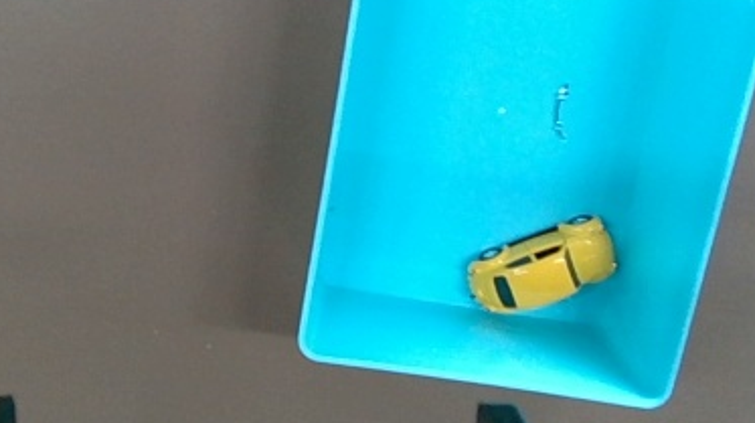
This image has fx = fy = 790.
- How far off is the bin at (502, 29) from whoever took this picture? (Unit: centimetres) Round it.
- Approximately 56 cm.
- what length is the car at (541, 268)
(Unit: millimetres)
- Approximately 107 mm.
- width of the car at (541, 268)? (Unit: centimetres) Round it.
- Approximately 5 cm.
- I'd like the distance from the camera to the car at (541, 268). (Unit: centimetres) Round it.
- Approximately 55 cm.
